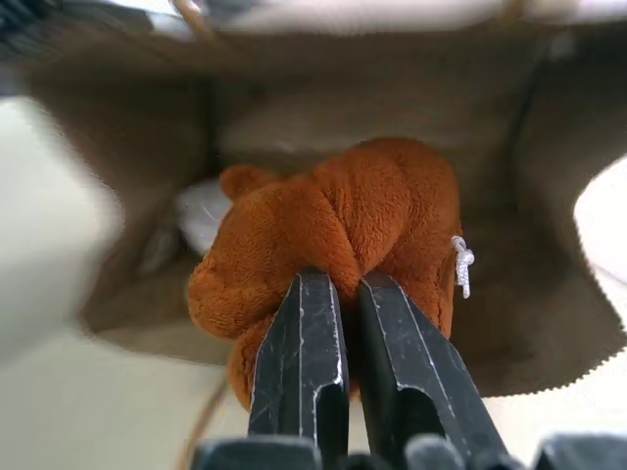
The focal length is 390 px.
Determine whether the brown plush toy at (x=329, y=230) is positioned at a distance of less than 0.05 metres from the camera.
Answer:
nope
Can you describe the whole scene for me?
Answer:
A dark two-fingered gripper is holding a soft, fuzzy orange-brown item with a small white cord or tag on one side. Behind it is an open brown paper bag with something whitish inside. The area around the bag is pale and blurry.
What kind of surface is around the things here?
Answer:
It is a pale, off-white surface, though it looks blurry.
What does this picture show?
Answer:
It shows a gripper pinching a fuzzy orange-brown plush item at the opening of a brown paper bag.
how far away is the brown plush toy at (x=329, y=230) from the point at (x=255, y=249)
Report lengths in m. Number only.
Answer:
0.023
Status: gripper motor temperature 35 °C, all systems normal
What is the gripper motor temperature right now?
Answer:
The gripper motor temperature is 35 °C.
